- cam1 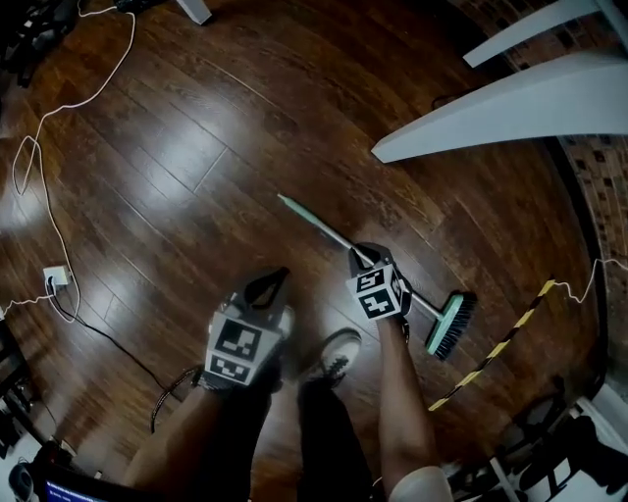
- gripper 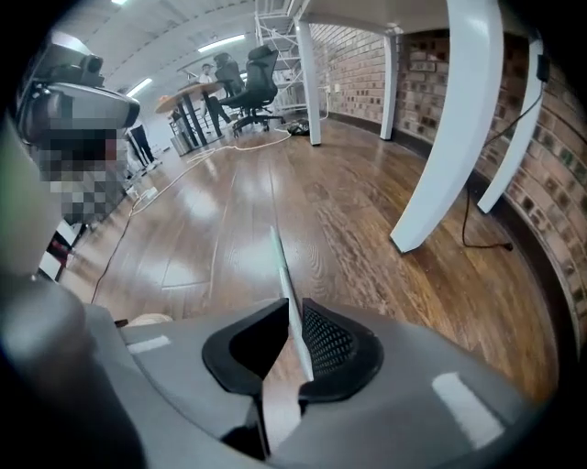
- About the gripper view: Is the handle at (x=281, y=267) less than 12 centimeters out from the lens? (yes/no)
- no
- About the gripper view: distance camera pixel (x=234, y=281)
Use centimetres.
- roughly 26.0 centimeters
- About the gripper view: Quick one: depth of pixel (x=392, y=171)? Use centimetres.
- roughly 46.1 centimeters
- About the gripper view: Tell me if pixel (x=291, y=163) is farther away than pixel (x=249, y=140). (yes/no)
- no
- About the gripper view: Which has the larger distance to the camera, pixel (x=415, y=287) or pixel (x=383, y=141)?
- pixel (x=383, y=141)
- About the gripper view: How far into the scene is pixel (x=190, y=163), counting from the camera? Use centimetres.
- roughly 97.6 centimeters
